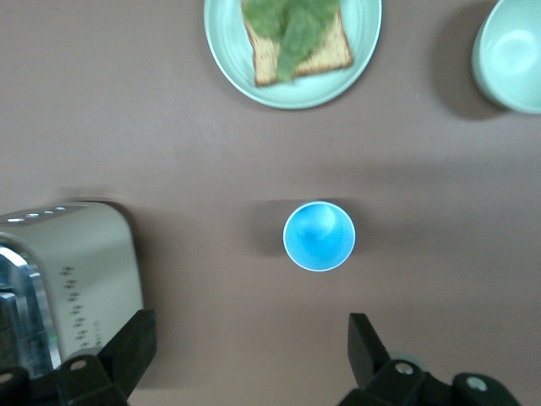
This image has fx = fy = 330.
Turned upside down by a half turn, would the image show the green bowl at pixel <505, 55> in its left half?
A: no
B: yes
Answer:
B
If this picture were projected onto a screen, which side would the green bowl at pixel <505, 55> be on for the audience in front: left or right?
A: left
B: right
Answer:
B
